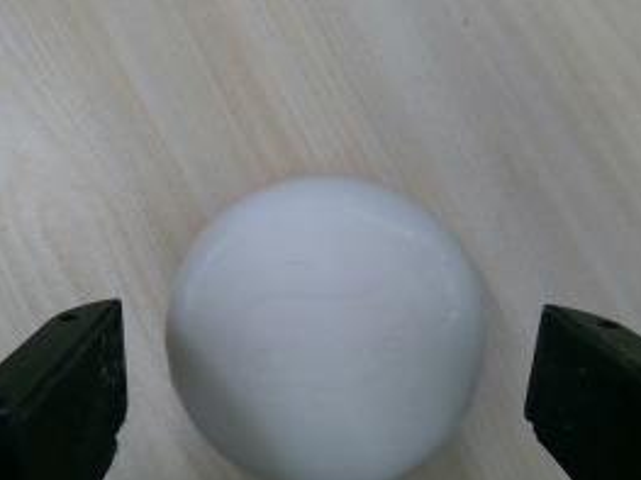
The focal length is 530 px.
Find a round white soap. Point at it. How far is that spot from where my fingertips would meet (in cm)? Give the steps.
Where the fingertips would meet: at (316, 320), depth ≈ 11.2 cm
Round white soap: at (327, 305), depth ≈ 10.4 cm
Forward = object depth - fingertip depth = 10.4 - 11.2 = -0.8 cm
Right of the fingertips ≈ 0.2 cm
Down from the fingertips ≈ -0.3 cm
Straight-line distance = sqrt(forward^2 + right^2 + down^2) = sqrt((-0.8)^2 + 0.2^2 + (-0.3)^2) = 0.9 cm
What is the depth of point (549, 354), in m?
0.09
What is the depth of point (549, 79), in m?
0.14
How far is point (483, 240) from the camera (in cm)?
13.8
